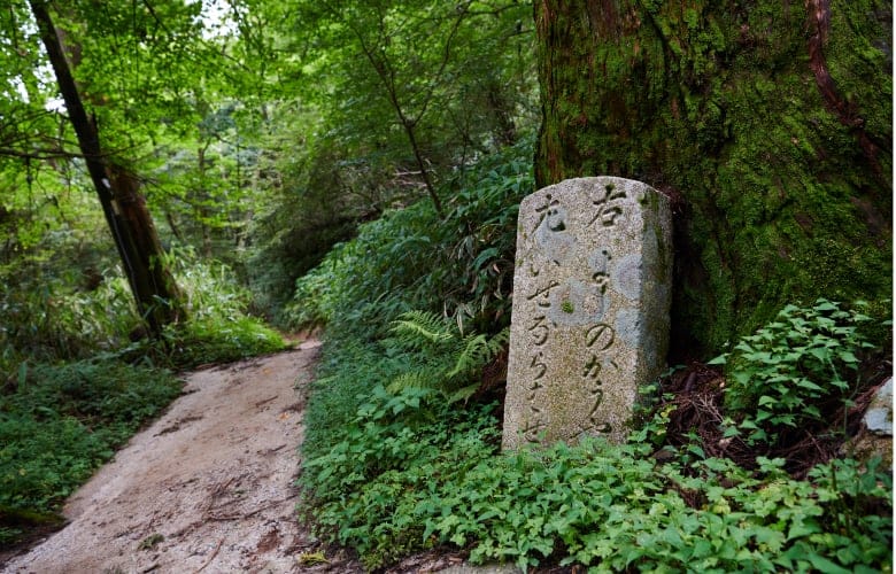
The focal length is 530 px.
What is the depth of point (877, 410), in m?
1.762
